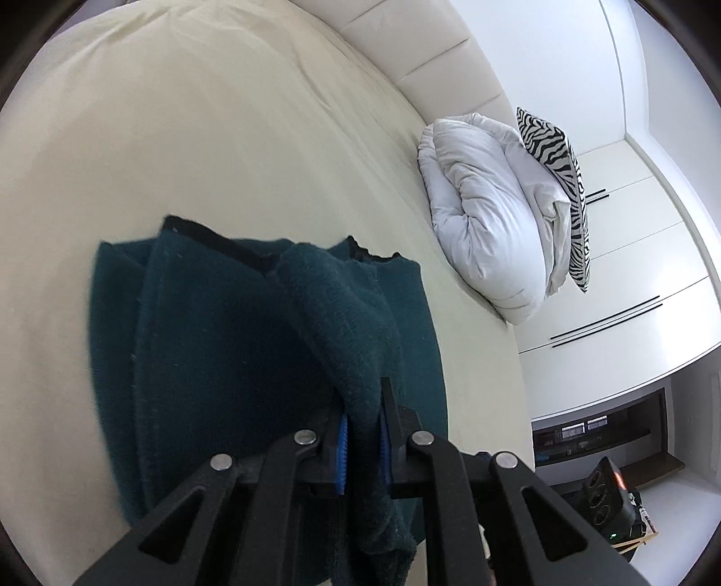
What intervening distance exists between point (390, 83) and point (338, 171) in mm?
1296

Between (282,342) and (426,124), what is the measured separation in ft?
5.725

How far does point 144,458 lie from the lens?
87mm

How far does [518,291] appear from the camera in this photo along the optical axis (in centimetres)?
66.8

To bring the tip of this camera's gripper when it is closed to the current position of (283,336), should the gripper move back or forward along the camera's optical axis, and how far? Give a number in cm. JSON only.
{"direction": "forward", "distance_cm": 4.1}

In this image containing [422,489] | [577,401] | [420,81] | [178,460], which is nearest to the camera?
[422,489]

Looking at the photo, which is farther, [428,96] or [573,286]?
[573,286]

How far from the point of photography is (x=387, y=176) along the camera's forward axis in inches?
19.80

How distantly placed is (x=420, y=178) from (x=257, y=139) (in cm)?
62.6

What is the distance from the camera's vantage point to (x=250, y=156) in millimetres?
218

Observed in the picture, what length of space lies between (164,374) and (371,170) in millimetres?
446

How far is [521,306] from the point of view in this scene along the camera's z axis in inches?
30.17

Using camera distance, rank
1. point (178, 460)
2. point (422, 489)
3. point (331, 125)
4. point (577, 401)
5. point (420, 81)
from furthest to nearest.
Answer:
point (577, 401) > point (420, 81) > point (331, 125) > point (178, 460) > point (422, 489)

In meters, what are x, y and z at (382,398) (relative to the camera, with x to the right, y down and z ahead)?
(0.009, 0.033, 0.106)

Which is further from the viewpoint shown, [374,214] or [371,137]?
[371,137]

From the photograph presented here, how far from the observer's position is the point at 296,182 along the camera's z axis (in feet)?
0.862

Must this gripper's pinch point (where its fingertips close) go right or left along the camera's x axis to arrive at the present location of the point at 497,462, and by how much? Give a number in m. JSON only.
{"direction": "right", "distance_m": 0.039}

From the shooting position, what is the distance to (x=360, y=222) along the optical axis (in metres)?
0.342

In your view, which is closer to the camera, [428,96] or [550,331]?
[428,96]

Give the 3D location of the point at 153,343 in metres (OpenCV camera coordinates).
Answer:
(-0.108, 0.015, 0.114)

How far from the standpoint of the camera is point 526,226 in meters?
0.555

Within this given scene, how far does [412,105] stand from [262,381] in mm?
1712

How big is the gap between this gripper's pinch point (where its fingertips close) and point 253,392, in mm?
65

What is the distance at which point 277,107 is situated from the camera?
274 millimetres

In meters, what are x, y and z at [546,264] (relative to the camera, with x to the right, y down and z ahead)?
(0.548, -0.145, 0.674)

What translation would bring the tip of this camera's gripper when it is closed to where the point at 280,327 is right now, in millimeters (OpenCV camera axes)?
(-51, -26, 42)

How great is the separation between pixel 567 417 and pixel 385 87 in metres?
2.261
